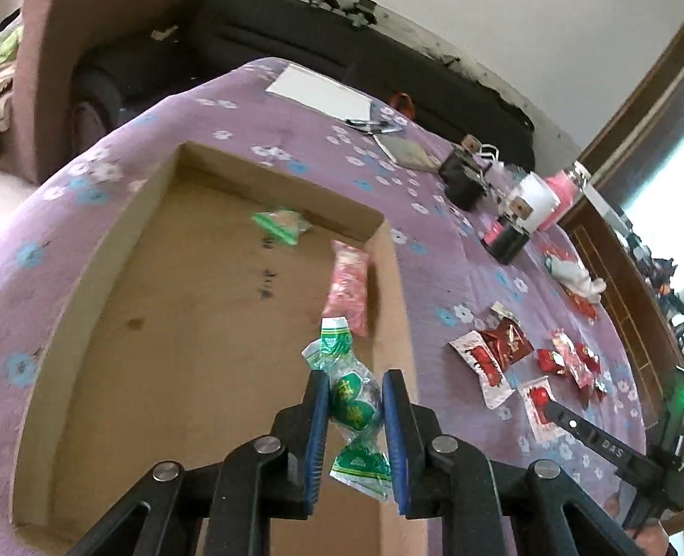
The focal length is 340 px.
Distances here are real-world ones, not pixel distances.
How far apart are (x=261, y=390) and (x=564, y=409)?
0.872 feet

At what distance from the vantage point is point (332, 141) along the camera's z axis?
17.93 inches

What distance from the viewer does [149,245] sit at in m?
0.216

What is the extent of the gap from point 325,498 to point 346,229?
0.759ft

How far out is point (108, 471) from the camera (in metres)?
0.120

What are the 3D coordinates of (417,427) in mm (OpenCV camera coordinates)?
(20, 39, 81)

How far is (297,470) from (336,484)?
132 millimetres

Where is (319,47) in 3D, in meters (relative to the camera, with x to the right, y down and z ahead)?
(-0.106, -1.001, 1.224)

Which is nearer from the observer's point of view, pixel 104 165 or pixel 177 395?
pixel 177 395

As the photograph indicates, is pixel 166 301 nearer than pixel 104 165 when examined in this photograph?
Yes

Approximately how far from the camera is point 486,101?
136.5cm

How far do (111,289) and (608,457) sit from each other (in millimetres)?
377

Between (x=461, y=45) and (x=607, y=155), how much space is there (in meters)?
0.949

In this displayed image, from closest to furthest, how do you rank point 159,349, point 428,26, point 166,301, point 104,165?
point 159,349 < point 166,301 < point 104,165 < point 428,26

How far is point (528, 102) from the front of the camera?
1.454m

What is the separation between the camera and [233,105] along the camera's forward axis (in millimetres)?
392

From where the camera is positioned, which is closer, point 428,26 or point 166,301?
point 166,301

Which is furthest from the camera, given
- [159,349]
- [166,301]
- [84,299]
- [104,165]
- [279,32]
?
[279,32]

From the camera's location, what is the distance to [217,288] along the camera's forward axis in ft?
0.727

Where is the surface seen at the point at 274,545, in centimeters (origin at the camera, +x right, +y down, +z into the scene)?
(-3.7, 14.1, 13.5)

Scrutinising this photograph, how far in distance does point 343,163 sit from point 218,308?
282 mm

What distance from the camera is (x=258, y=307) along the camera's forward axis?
8.99 inches

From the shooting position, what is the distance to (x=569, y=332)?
438 millimetres
